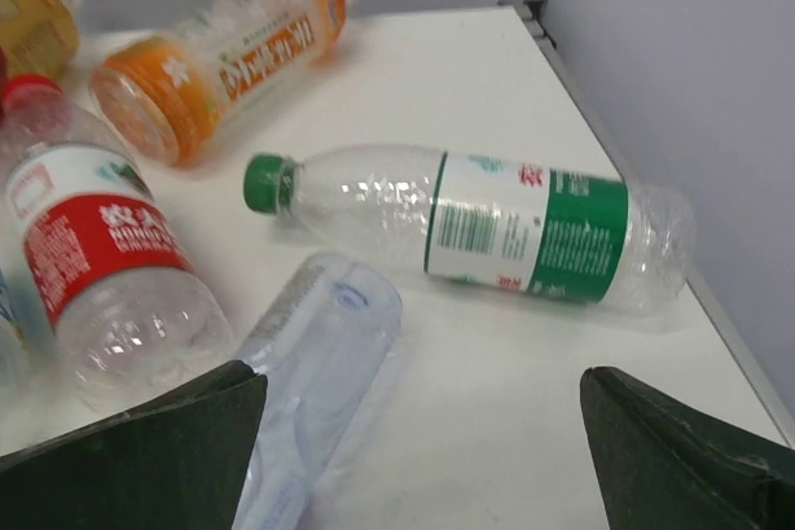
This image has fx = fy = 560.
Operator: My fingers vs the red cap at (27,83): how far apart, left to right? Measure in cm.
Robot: left by 22.4cm
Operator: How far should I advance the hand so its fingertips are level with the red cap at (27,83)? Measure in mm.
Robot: roughly 213mm
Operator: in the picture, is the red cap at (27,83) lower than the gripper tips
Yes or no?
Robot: no
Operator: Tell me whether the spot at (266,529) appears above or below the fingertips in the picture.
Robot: below
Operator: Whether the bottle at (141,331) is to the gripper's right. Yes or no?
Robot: no
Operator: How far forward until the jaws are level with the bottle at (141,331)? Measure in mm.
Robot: roughly 51mm
